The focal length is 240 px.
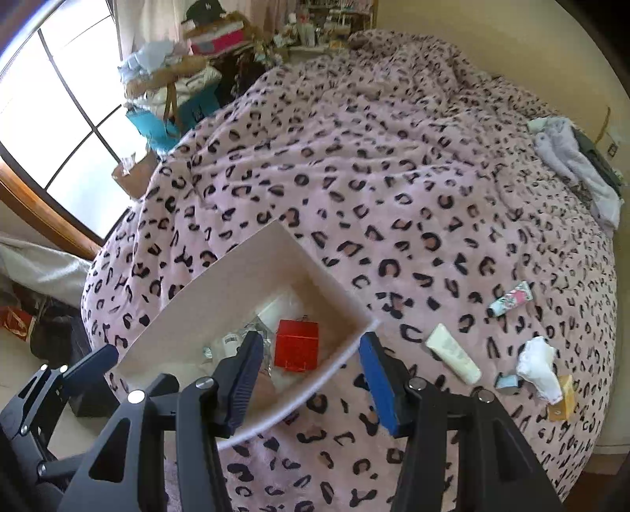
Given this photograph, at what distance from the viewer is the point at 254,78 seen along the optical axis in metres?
1.00

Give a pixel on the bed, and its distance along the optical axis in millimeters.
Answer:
(393, 177), 431 millimeters

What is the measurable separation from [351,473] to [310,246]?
36.2 cm

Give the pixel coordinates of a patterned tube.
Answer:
(511,299)

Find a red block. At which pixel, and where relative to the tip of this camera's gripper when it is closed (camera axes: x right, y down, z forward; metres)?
(295, 345), offset (-0.018, 0.049, 0.143)

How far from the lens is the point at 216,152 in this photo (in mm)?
486

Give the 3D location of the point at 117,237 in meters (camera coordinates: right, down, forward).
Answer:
(-0.478, -0.087, 0.456)

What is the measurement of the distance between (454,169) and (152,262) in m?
0.64

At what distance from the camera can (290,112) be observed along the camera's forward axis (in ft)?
1.79

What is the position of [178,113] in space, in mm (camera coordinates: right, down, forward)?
(-526, -635, 711)

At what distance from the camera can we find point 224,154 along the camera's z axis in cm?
49.3

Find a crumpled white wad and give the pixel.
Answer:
(538, 364)

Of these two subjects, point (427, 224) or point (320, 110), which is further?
point (320, 110)

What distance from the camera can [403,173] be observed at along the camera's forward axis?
0.44m

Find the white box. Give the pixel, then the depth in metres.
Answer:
[221, 291], 0.199 metres

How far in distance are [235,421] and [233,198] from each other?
0.41 m

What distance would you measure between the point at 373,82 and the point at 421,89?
164mm

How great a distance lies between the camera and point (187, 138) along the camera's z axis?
0.52 m

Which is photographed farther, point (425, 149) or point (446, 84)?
point (446, 84)

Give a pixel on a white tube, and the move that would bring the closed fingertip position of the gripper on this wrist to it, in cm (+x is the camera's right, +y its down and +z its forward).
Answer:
(452, 353), offset (19.9, 7.7, 15.5)

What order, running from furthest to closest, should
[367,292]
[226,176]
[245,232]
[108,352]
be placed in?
[226,176] > [245,232] > [367,292] > [108,352]

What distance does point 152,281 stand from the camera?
0.38 m

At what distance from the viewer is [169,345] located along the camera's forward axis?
19.7cm
